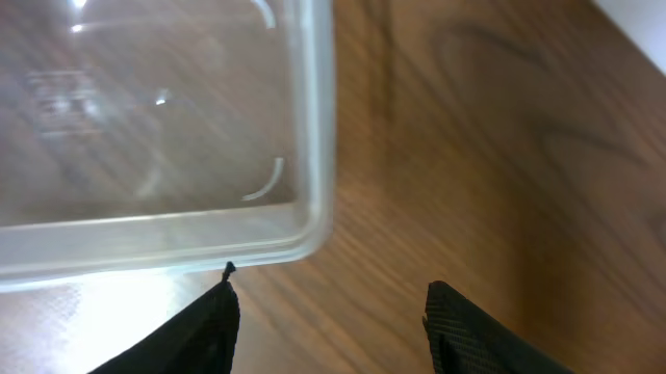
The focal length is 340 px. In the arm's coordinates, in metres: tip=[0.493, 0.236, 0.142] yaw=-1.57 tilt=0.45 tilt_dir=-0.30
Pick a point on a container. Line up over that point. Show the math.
Container: pixel (168, 94)
Where the gripper would land: (300, 234)
Offset right in the image: about -0.091 m
Offset up in the image: about 0.097 m
Image right, in the arm's axes = (cos(yaw), sin(yaw)) = (cos(-1.57), sin(-1.57)) = (0.001, -1.000)
Image up, in the arm's axes = (-sin(yaw), cos(yaw)) = (1.000, 0.001)
Move = offset right * image right + offset up * image up = -0.091 * (0.001, -1.000) + 0.097 * (1.000, 0.001) = (0.097, 0.091) m
Target = tip + move = (0.493, 0.236) + (0.097, 0.091) = (0.590, 0.327) m
Length of the move = sqrt(0.097^2 + 0.091^2) = 0.133 m
Lined up before moving (within 0.02 m)? 0.133 >= 0.02, so no
